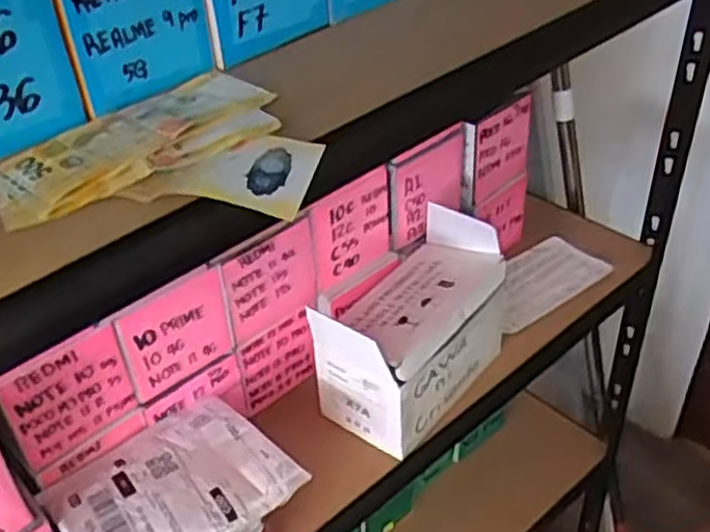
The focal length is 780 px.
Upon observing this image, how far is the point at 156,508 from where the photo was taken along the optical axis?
0.569 metres

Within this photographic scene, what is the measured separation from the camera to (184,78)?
500mm

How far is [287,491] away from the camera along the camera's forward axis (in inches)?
23.19

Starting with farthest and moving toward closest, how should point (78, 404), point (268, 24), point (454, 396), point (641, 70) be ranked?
point (641, 70) → point (454, 396) → point (78, 404) → point (268, 24)

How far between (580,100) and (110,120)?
0.853 m

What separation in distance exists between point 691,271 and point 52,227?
54.88 inches

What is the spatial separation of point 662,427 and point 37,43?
1.589 metres

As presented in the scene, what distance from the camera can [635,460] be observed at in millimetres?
1691

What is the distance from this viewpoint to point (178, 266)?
0.389 meters

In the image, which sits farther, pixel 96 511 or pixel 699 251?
pixel 699 251

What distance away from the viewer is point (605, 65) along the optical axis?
3.556ft

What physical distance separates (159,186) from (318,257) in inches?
11.91

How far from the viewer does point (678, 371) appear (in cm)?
164.6

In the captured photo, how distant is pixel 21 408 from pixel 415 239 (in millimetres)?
392

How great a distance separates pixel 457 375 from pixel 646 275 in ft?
1.042

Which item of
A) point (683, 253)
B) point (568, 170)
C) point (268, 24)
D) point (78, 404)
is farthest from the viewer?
point (683, 253)

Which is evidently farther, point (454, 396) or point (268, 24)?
point (454, 396)

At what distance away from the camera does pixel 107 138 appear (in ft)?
1.449

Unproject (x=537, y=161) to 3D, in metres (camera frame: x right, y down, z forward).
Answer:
(0.212, -0.121, 0.919)

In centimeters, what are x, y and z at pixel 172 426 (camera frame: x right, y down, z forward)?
(-15.0, 13.2, 63.3)

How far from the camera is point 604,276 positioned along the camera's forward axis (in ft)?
2.846

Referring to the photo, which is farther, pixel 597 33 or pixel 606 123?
pixel 606 123

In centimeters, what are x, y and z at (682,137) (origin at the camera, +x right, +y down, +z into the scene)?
(33.6, -13.2, 82.1)
